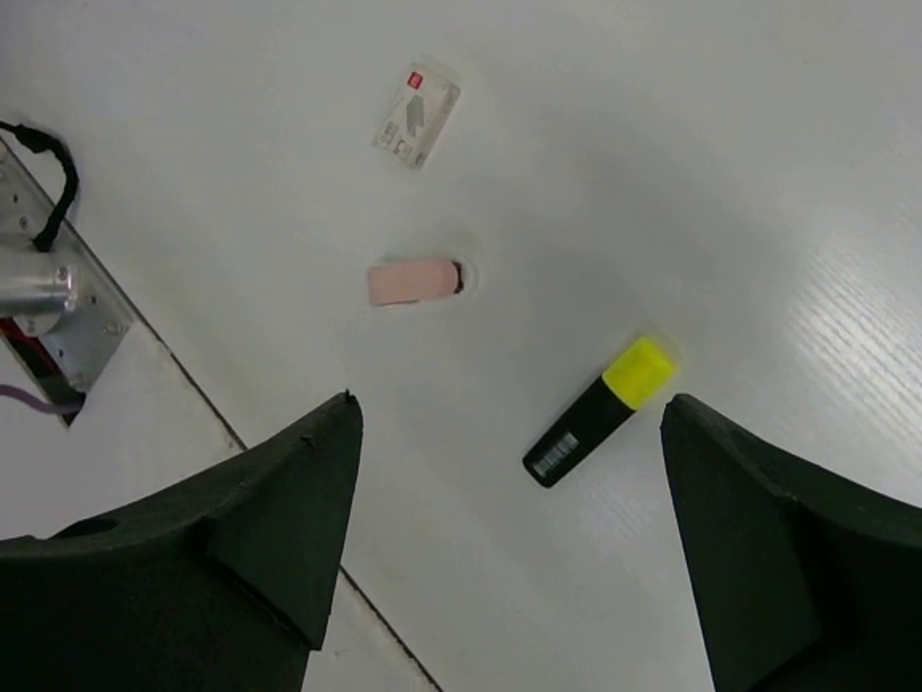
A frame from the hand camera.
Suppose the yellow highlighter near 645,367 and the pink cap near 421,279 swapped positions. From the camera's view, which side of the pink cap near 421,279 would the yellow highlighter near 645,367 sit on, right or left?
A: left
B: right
A
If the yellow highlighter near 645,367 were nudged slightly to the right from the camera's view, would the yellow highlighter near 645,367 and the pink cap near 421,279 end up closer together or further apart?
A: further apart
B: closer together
A
